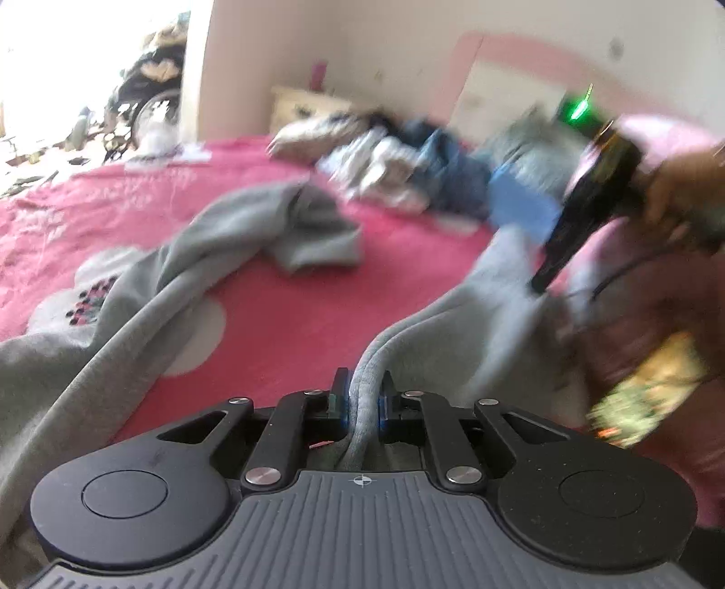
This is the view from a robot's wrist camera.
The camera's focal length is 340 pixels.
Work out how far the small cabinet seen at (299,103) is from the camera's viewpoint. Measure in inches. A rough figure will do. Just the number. 53
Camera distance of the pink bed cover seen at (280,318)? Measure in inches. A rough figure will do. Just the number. 13
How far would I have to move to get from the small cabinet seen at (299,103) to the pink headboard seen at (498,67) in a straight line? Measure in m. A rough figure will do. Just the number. 0.88
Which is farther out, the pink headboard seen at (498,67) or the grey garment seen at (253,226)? pink headboard
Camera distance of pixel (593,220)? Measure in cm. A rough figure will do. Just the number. 22
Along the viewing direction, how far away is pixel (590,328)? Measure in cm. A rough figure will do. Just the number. 33
